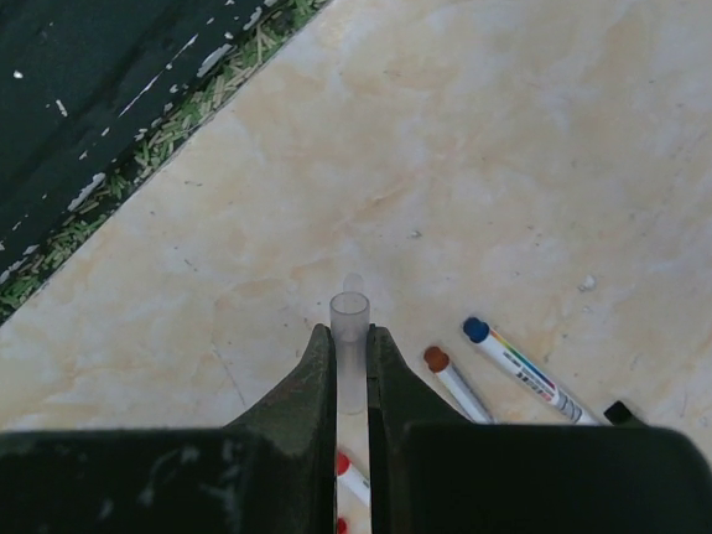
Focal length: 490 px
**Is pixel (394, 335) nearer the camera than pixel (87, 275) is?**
No

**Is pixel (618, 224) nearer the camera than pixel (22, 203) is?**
No

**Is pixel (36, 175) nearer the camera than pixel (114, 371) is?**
Yes

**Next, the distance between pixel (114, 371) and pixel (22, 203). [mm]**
77

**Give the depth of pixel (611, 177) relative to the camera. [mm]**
200

